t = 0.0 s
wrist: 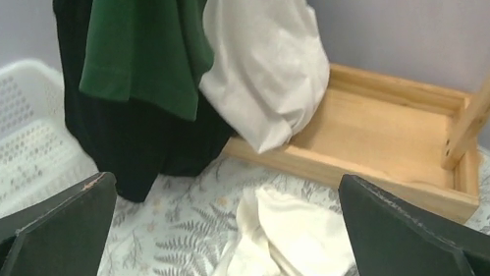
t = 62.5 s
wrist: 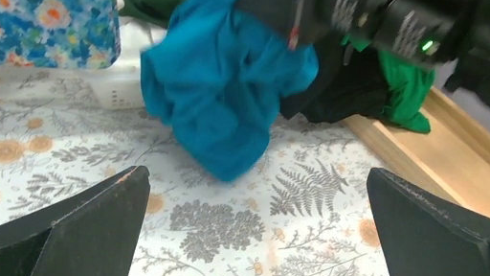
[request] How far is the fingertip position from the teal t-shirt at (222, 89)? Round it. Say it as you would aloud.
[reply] Thirty centimetres
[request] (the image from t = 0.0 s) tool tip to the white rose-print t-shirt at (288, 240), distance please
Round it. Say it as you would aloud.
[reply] Thirty-three centimetres
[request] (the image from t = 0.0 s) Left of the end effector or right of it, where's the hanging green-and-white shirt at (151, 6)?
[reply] Left
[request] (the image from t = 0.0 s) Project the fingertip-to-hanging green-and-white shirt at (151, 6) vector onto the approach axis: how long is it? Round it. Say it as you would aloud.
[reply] Twenty centimetres
